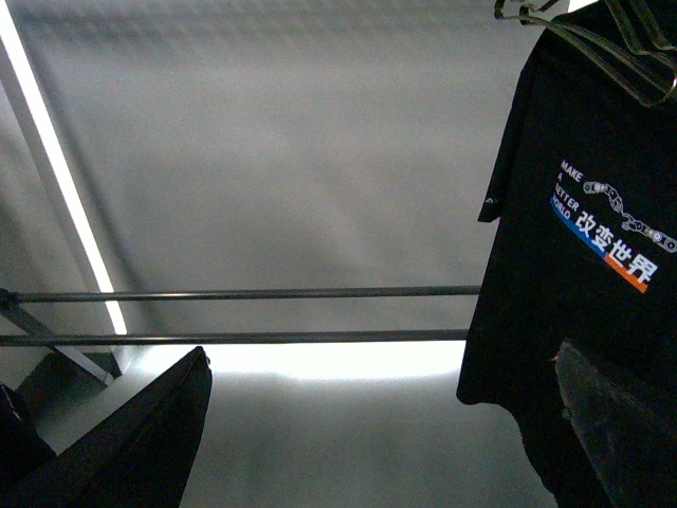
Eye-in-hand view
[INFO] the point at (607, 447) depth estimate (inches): 3.2
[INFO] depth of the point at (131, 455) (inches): 2.7
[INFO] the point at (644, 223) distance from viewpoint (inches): 19.1
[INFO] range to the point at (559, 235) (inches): 24.4
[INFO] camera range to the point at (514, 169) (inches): 26.2
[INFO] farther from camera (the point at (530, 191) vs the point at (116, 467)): point at (530, 191)
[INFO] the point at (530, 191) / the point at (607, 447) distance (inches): 24.9
